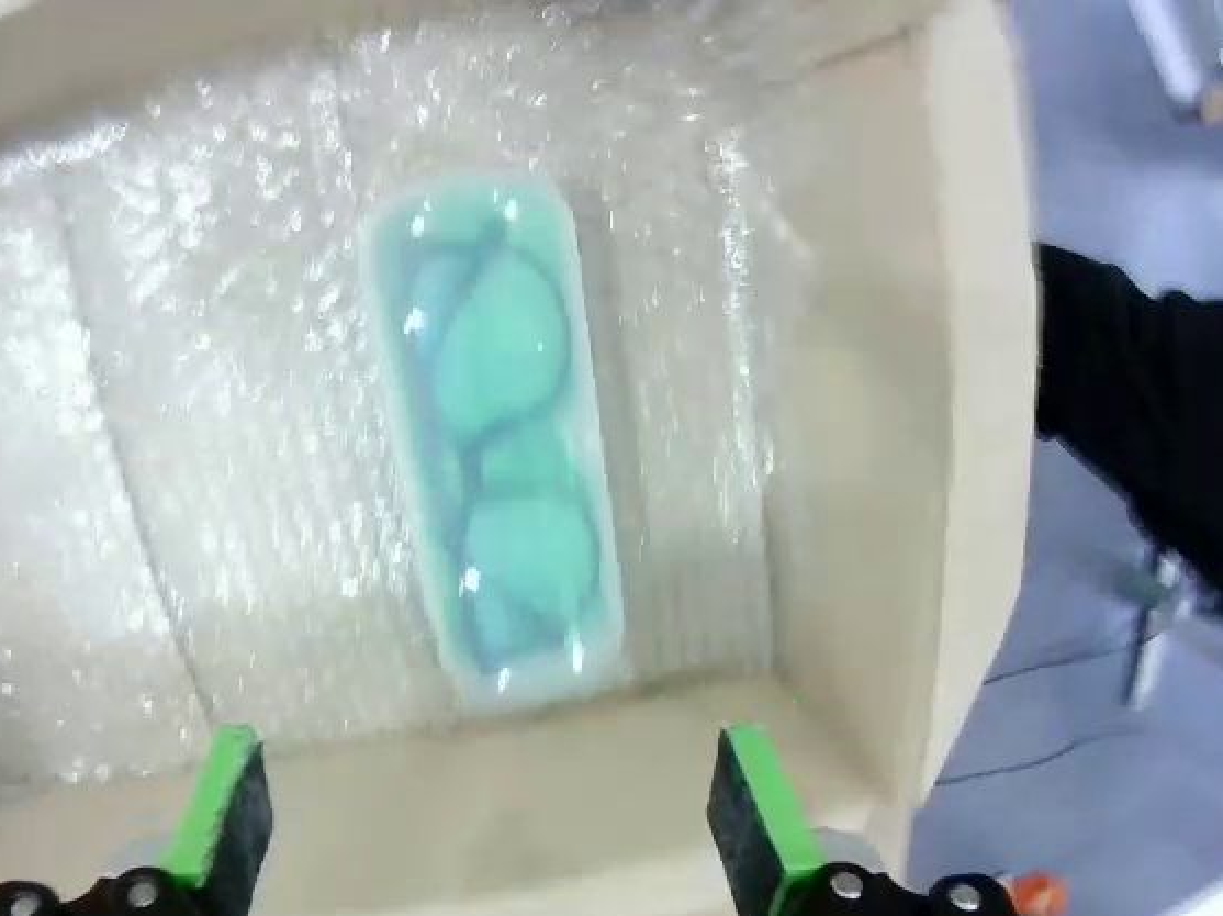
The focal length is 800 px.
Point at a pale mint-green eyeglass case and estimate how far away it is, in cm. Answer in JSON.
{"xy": [470, 262], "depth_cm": 20.7}
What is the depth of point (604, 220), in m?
0.223
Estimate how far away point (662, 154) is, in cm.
21.4
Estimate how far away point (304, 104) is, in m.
0.200
